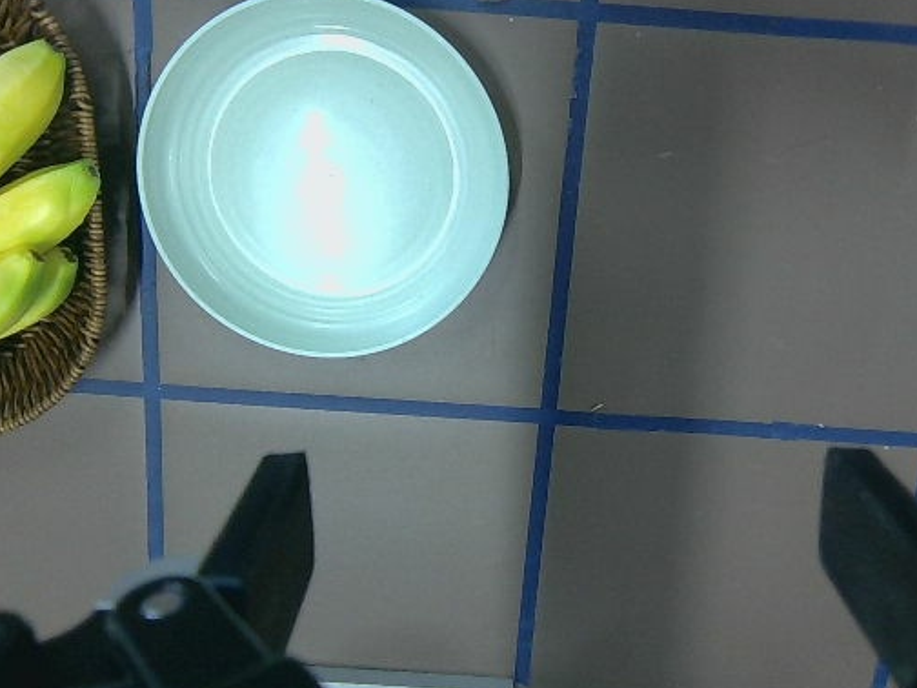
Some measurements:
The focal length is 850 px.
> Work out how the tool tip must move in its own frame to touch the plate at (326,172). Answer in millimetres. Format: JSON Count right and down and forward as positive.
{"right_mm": -117, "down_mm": -23, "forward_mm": 319}
